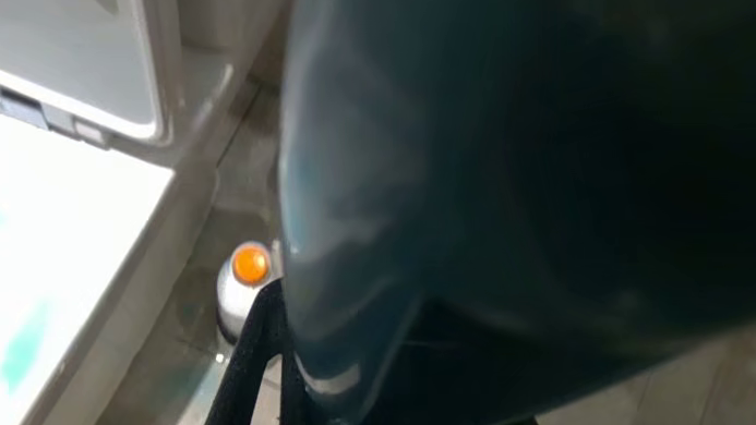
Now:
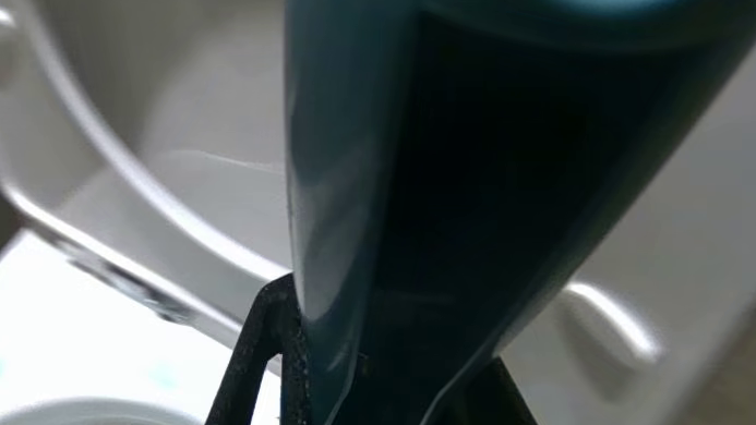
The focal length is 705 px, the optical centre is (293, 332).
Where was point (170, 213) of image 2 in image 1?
out of view
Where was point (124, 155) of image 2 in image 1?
out of view
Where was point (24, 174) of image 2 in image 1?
out of view
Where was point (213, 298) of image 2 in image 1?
out of view
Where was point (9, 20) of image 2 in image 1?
out of view
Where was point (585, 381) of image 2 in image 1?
out of view
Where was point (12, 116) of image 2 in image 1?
out of view
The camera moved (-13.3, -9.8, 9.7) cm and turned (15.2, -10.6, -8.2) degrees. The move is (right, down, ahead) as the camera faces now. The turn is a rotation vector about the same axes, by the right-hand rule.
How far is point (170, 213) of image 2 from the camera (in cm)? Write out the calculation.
Match in image 1: out of view, so can't triangulate
Depth by eye ~ 34.9 cm
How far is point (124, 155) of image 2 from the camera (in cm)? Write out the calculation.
Match in image 1: out of view, so can't triangulate
Depth by eye ~ 34.0 cm
